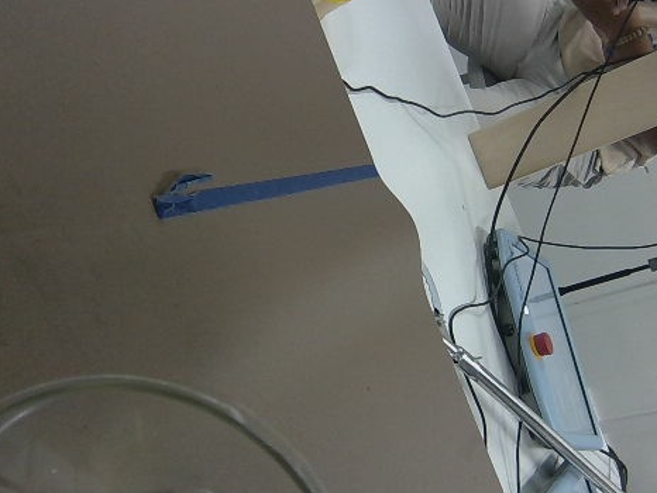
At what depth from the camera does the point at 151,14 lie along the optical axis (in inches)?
11.91

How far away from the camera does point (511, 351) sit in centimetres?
83.2

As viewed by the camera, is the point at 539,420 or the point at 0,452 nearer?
the point at 0,452

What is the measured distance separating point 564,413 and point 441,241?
284 millimetres

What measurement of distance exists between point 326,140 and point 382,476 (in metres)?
0.198

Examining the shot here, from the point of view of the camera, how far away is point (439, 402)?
0.413 meters

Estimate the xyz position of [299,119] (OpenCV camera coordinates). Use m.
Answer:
(-0.017, -0.075, 0.386)

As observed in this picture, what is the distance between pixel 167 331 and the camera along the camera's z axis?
0.811 feet

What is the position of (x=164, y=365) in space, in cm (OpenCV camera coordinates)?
(-6.1, 4.4, 24.1)

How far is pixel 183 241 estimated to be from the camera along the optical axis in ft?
0.890

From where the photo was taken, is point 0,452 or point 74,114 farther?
point 74,114

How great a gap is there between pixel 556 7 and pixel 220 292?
51.16 inches

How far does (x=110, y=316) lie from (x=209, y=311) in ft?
0.163

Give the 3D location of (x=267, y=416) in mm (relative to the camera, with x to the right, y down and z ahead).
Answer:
(-26, 72, 278)

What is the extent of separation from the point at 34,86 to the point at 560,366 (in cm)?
81.6

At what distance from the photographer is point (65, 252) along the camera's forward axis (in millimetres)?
221

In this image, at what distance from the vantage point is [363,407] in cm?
34.0

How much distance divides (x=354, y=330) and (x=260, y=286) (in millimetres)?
77

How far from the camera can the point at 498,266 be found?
2.854 feet

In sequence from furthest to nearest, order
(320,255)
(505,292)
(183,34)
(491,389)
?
(505,292), (491,389), (320,255), (183,34)

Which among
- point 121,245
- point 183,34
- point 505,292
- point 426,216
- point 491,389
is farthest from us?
point 505,292

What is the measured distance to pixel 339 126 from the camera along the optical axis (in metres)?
0.427

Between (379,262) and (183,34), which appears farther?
(379,262)
